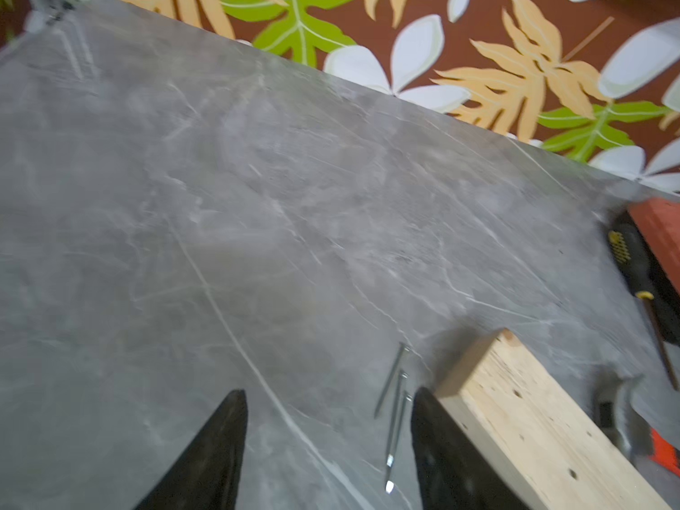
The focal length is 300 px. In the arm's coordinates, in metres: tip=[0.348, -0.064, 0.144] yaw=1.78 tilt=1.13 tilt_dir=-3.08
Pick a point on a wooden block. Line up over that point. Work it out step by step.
Wooden block: pixel (542, 445)
Where the gripper would land: (269, 443)
Gap right in the picture ≈ 0.180 m
Gap up in the picture ≈ -0.001 m
Picture right, in the arm's axes = (cos(yaw), sin(yaw)) = (cos(1.78), sin(1.78)) = (-0.208, 0.978)
Picture up, in the arm's axes = (-sin(yaw), cos(yaw)) = (-0.978, -0.208)
Move = gap right * picture right + gap up * picture up = 0.180 * (-0.208, 0.978) + (-0.001) * (-0.978, -0.208) = (-0.036, 0.176) m
Goal = tip + move = (0.348, -0.064) + (-0.036, 0.176) = (0.312, 0.112) m
Distance to move = sqrt((-0.036)^2 + 0.176^2) = 0.180 m
Lined up to begin with (within 0.02 m)? 0.180 >= 0.02, so no
